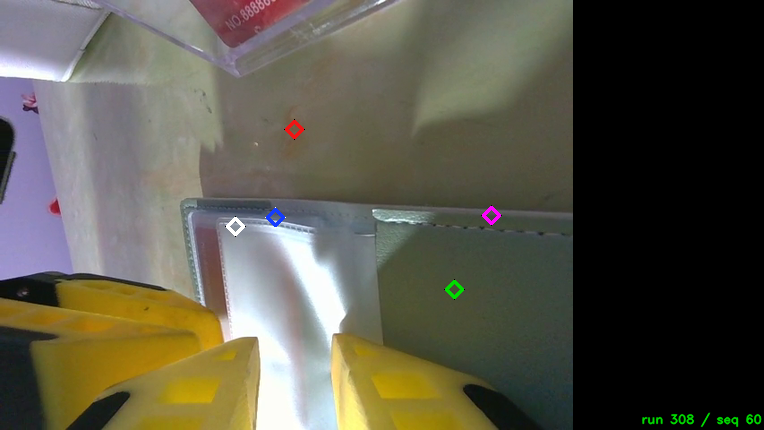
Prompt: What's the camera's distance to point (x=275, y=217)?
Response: 10.7 cm

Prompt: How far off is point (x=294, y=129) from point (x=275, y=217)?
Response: 2.7 cm

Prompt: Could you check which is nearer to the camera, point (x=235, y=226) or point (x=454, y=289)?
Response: point (x=454, y=289)

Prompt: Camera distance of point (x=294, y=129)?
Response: 10.3 cm

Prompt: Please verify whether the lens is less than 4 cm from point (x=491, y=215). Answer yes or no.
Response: no

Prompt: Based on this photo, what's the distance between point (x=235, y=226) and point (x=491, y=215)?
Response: 7.7 cm

